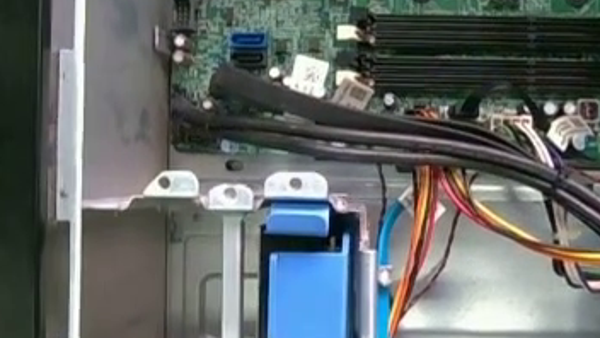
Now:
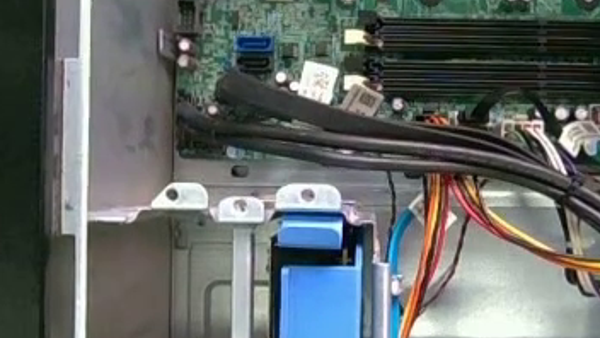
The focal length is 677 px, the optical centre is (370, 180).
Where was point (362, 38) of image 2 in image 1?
[354, 34]
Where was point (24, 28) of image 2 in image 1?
[21, 20]
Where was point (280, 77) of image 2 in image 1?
[274, 73]
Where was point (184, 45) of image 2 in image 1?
[180, 41]
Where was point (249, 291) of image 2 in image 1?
[239, 278]
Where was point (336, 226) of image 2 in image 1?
[323, 213]
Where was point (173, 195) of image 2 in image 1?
[165, 183]
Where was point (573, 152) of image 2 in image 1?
[561, 146]
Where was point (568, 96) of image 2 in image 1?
[557, 91]
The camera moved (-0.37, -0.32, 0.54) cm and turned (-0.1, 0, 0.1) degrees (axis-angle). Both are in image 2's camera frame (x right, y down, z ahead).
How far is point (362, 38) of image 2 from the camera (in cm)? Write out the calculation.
Same point in image 1: (354, 34)
Lens distortion: small
Corrected for the turn = (354, 34) rotated by (0.1, 0, -0.1) degrees = (354, 33)
Disparity in x = 354 - 362 = -8 px, too small to triangulate
Depth: about 29.9 cm
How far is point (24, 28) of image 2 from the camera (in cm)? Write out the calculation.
Same point in image 1: (21, 20)
Lens distortion: small
Corrected for the turn = (21, 20) rotated by (0.1, 0, -0.1) degrees = (21, 19)
Disparity in y = 19 - 28 = -9 px, too small to triangulate
Depth: about 16.2 cm
